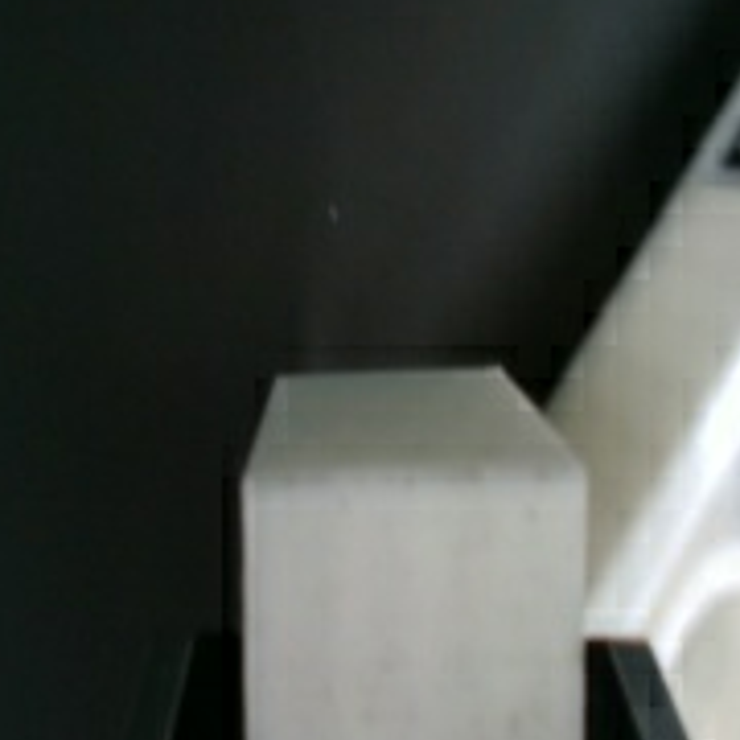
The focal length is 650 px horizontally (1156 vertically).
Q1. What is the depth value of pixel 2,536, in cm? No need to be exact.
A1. 11 cm

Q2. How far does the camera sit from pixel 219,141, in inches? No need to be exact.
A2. 4 in

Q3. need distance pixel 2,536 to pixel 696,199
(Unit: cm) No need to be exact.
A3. 13 cm

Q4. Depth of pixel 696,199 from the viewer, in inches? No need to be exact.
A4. 5 in

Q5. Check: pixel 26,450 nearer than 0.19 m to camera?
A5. yes

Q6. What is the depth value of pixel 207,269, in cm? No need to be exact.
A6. 11 cm

